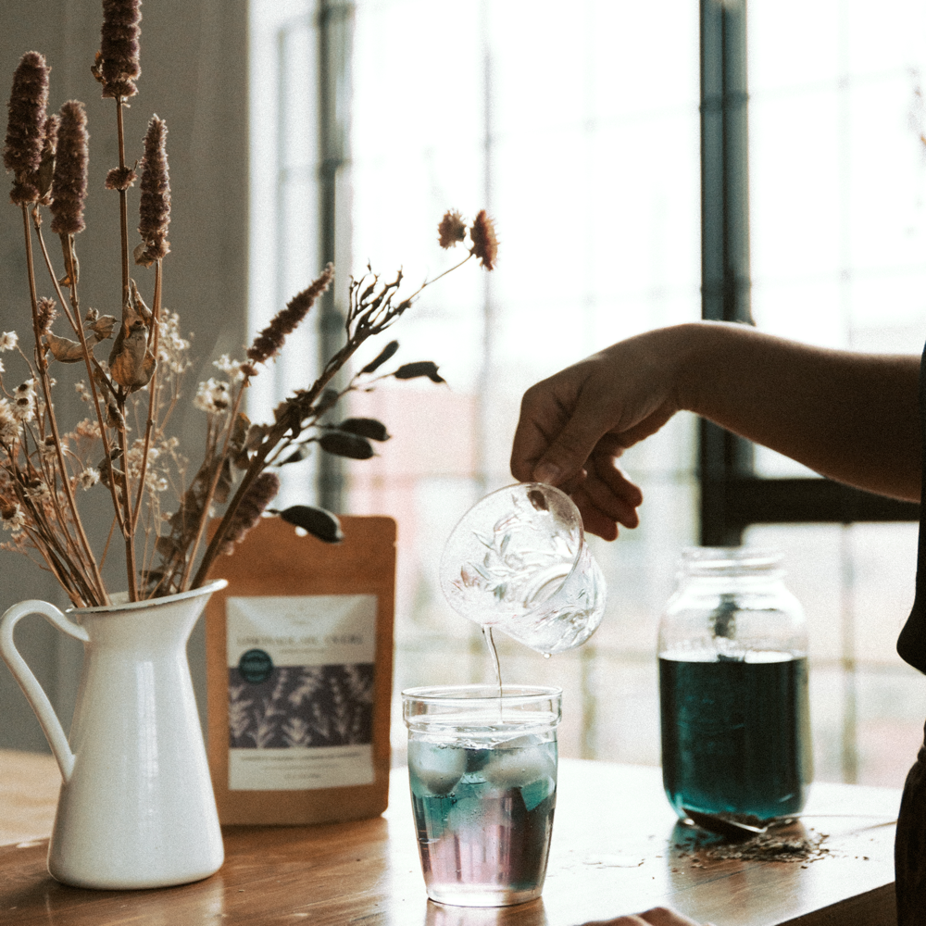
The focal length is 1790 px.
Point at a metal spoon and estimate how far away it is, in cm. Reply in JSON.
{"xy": [757, 831], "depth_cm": 112.2}
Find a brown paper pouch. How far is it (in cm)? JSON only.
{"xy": [303, 674], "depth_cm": 119.6}
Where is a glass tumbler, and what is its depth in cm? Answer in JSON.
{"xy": [483, 789], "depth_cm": 97.0}
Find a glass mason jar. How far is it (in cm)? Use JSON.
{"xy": [734, 686], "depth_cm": 113.5}
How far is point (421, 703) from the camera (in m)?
1.002
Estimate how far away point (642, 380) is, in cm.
118.6
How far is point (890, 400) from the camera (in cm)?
118.7
